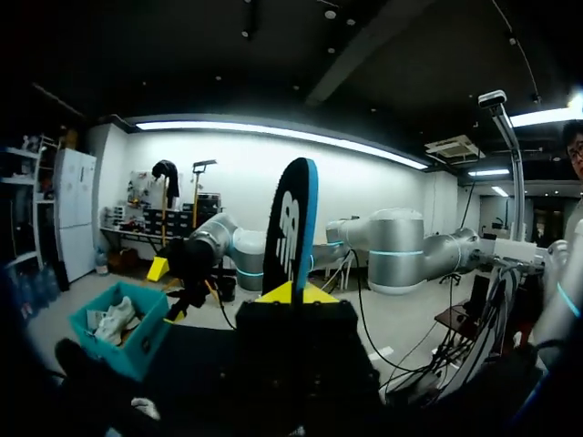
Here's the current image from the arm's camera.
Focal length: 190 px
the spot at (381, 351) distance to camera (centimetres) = 136.4
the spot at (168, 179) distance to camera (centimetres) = 221.3
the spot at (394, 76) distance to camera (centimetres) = 194.8
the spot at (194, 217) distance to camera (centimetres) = 225.9
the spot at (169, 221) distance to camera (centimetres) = 251.5
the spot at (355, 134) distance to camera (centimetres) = 313.3
